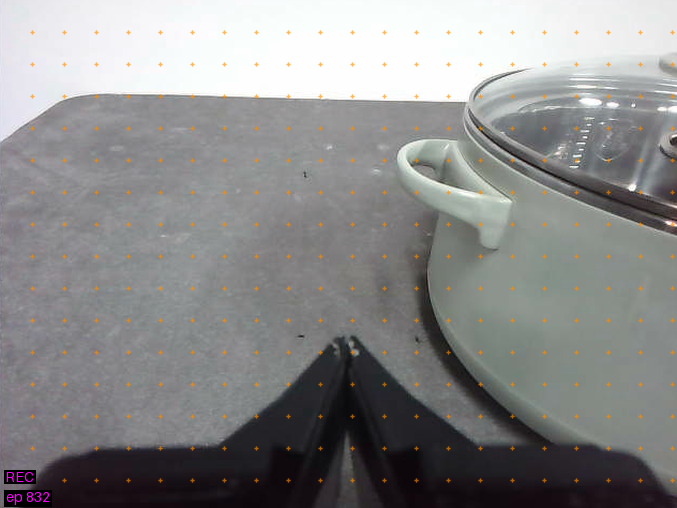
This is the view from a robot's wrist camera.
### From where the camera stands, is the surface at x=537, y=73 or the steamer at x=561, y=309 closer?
the steamer at x=561, y=309

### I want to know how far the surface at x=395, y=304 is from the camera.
33.7 centimetres

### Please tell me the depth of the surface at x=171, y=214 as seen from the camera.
43.2 centimetres

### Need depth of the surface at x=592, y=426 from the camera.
20.7 centimetres

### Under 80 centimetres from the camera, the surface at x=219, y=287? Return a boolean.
true

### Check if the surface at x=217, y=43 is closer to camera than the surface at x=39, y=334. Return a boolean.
false

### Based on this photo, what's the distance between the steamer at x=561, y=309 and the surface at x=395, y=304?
14.8 centimetres

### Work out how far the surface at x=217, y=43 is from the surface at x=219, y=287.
49.2 centimetres

